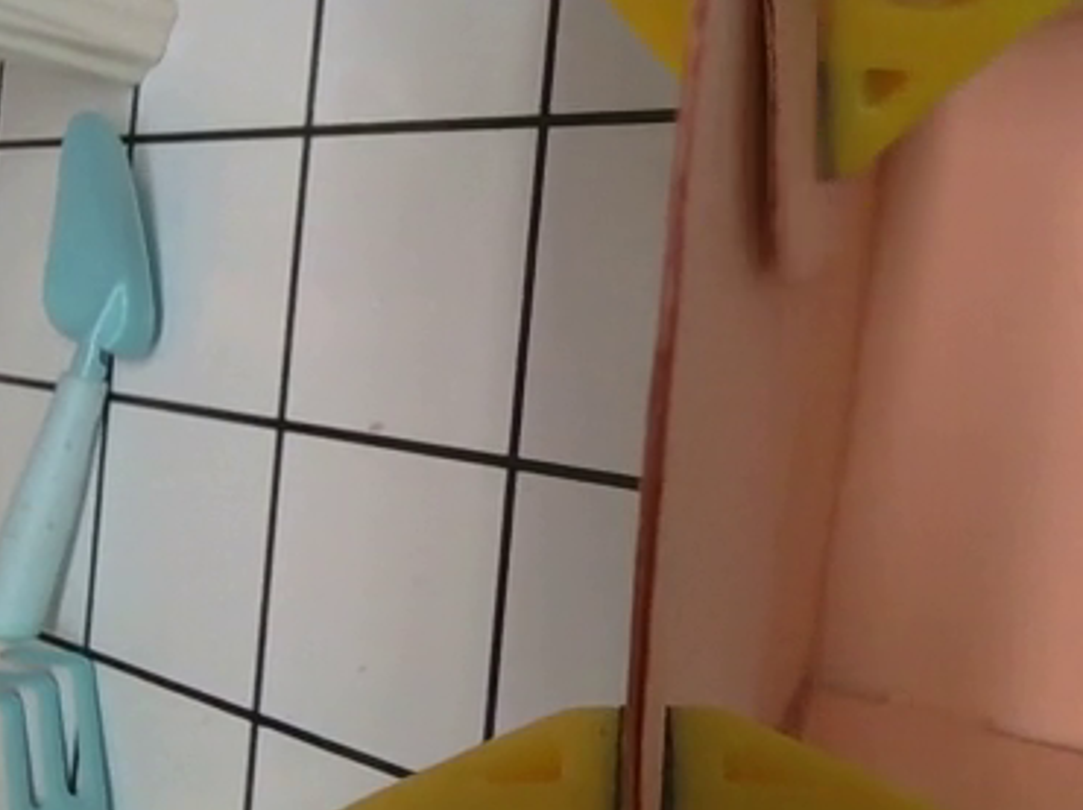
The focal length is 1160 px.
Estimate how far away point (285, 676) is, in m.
0.383
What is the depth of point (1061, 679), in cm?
22.7
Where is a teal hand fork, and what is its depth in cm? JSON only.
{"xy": [54, 788], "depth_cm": 44.3}
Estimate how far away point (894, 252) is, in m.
0.235
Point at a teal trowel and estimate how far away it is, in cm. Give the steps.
Position in the image: (98, 282)
Opposite edges: (32, 638), (125, 155)
Apparent size = sqrt((125 - 32)^2 + (638 - 155)^2) = 492 px
Real size: about 18.5 cm
Depth = focal length * real size / apparent size = 1160 * 18.5 / 492 = 43.6 cm
